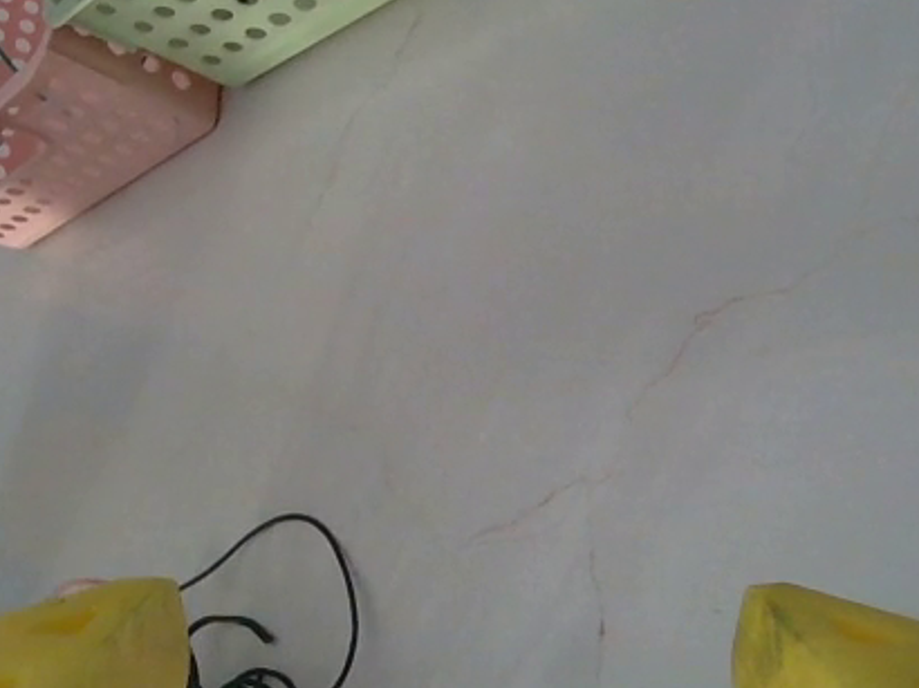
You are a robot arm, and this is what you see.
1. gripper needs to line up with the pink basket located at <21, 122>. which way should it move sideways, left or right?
Left.
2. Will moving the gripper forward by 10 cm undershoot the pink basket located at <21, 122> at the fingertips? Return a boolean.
True
